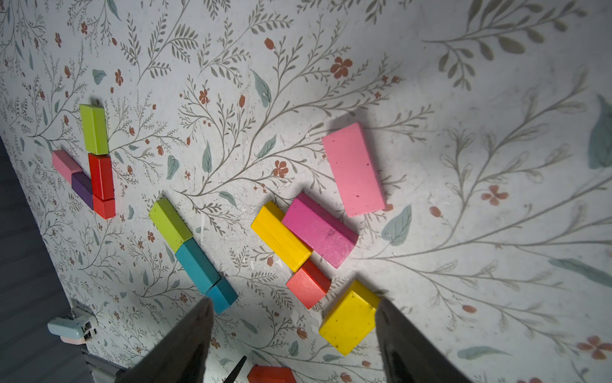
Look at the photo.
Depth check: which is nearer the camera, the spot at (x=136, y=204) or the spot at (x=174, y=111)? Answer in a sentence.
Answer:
The closer one is the spot at (x=174, y=111).
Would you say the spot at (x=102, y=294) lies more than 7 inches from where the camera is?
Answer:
Yes
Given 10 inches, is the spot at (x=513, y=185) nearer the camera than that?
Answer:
Yes
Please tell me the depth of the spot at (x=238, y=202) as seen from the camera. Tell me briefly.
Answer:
8.9 inches.
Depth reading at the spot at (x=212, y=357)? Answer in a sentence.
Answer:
The depth is 12.4 inches.
